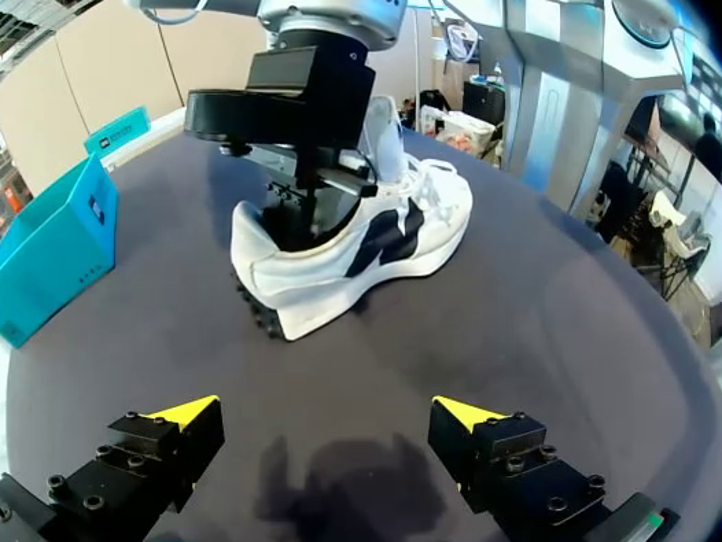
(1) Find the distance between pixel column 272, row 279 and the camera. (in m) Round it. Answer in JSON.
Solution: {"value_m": 0.22}
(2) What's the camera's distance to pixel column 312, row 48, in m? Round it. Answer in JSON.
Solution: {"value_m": 0.13}
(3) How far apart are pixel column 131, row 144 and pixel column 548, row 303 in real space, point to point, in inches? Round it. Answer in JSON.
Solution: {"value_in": 72}
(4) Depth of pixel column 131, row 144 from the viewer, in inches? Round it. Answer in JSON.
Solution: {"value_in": 44}
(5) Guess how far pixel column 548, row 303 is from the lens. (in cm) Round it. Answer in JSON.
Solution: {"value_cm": 28}
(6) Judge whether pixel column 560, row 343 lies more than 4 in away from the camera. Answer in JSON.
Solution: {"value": true}
